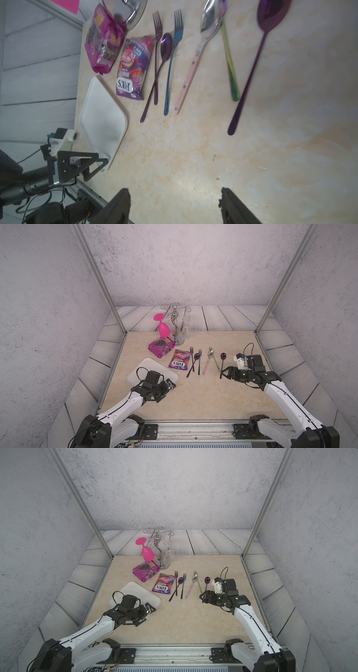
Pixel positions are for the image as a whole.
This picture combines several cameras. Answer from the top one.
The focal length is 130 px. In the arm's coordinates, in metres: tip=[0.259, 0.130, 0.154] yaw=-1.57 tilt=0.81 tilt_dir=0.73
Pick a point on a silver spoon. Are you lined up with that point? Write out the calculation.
Silver spoon: at (193, 66)
Going straight down, the gripper lands at: (226, 156)
Error right in the picture ≈ -0.056 m
Error up in the picture ≈ 0.159 m
Picture right, in the arm's axes = (cos(yaw), sin(yaw)) = (cos(-1.57), sin(-1.57)) = (0.001, -1.000)
Picture up, in the arm's axes = (-sin(yaw), cos(yaw)) = (1.000, 0.001)
Move = error right * picture right + error up * picture up = -0.056 * (0.001, -1.000) + 0.159 * (1.000, 0.001) = (0.159, 0.056) m
Goal = tip + move = (0.259, 0.130) + (0.159, 0.056) = (0.418, 0.186) m
Length of the move = sqrt(0.159^2 + 0.056^2) = 0.169 m
Lined up (within 0.02 m)? 0.169 >= 0.02, so no
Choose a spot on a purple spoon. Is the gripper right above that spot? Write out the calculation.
Purple spoon: at (251, 77)
Going straight down, the gripper lands at: (226, 156)
Error right in the picture ≈ 0.041 m
Error up in the picture ≈ 0.117 m
Picture right, in the arm's axes = (cos(yaw), sin(yaw)) = (cos(-1.57), sin(-1.57)) = (0.001, -1.000)
Picture up, in the arm's axes = (-sin(yaw), cos(yaw)) = (1.000, 0.001)
Move = error right * picture right + error up * picture up = 0.041 * (0.001, -1.000) + 0.117 * (1.000, 0.001) = (0.117, -0.041) m
Goal = tip + move = (0.259, 0.130) + (0.117, -0.041) = (0.376, 0.089) m
Length of the move = sqrt(0.117^2 + (-0.041)^2) = 0.124 m
Lined up (within 0.02 m)? 0.124 >= 0.02, so no
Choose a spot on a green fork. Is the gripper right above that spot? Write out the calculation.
Green fork: at (229, 62)
Going straight down, the gripper lands at: (226, 156)
Error right in the picture ≈ 0.011 m
Error up in the picture ≈ 0.148 m
Picture right, in the arm's axes = (cos(yaw), sin(yaw)) = (cos(-1.57), sin(-1.57)) = (0.001, -1.000)
Picture up, in the arm's axes = (-sin(yaw), cos(yaw)) = (1.000, 0.001)
Move = error right * picture right + error up * picture up = 0.011 * (0.001, -1.000) + 0.148 * (1.000, 0.001) = (0.148, -0.011) m
Goal = tip + move = (0.259, 0.130) + (0.148, -0.011) = (0.407, 0.119) m
Length of the move = sqrt(0.148^2 + (-0.011)^2) = 0.148 m
Lined up (within 0.02 m)? 0.148 >= 0.02, so no
